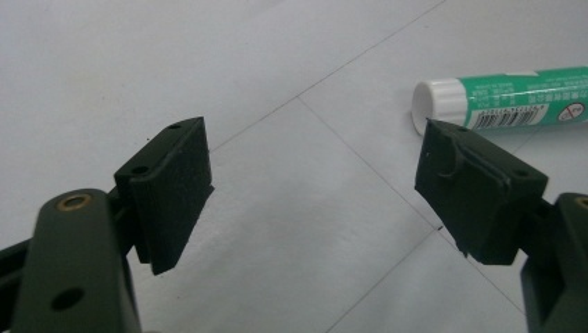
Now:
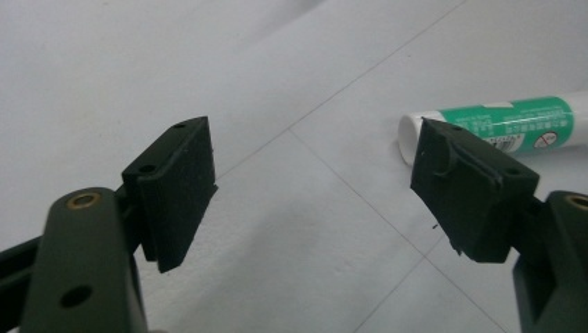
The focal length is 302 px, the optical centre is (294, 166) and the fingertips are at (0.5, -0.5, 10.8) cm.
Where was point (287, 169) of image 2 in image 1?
[294, 137]
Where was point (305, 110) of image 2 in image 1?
[315, 78]
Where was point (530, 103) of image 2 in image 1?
[556, 72]
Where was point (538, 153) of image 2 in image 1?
[562, 127]
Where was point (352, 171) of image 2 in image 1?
[362, 140]
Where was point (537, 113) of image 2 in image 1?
[564, 82]
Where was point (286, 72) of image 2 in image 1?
[296, 40]
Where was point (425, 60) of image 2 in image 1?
[443, 30]
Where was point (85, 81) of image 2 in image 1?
[90, 43]
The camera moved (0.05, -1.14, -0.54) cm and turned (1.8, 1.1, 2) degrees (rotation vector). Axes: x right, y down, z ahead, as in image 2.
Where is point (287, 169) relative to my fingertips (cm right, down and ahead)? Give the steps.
Match in image 1: (294, 137)
Lens distortion: small
Without the rotation = (294, 137) rotated by (-1.8, -1.1, -2) degrees = (287, 147)
Disparity in y = 147 - 169 = -22 px
Pixels from centre = 147 - 166 = -19 px
Depth = (focal length * move down - pixels from centre * move ahead) / disparity = (302 * (-1.14) - (-19) * (-0.54)) / (-22) = (-344.28 - 10.26) / (-22) = -354.54 / (-22) = 16.1 cm
Right of the camera = (x - centre x) * depth / focal length = (287 - 294) * 16.1 / 302 = -0.4 cm
Down from the camera = (y - centre y) * depth / focal length = (169 - 166) * 16.1 / 302 = 0.2 cm
From the fingertips = (right, down, depth) - fingertips = (-0.4, 0.2, 16.1) - (0.5, -0.5, 10.8) = (-0.9, 0.7, 5.3) cm
Would closing now pinch that exact spot? no
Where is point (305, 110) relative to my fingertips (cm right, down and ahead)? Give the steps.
Match in image 1: (315, 78)
Lens distortion: small
Without the rotation = (315, 78) rotated by (-1.8, -1.1, -2) degrees = (306, 88)
Disparity in y = 88 - 110 = -22 px
Pixels from centre = 88 - 166 = -78 px
Depth = (focal length * move down - pixels from centre * move ahead) / disparity = (302 * (-1.14) - (-78) * (-0.54)) / (-22) = (-344.28 - 42.12) / (-22) = -386.4 / (-22) = 17.6 cm
Right of the camera = (x - centre x) * depth / focal length = (305 - 294) * 17.6 / 302 = 0.6 cm
Down from the camera = (y - centre y) * depth / focal length = (110 - 166) * 17.6 / 302 = -3.3 cm
From the fingertips = (right, down, depth) - fingertips = (0.6, -3.3, 17.6) - (0.5, -0.5, 10.8) = (0.1, -2.8, 6.8) cm
Would closing now pinch that exact spot? no
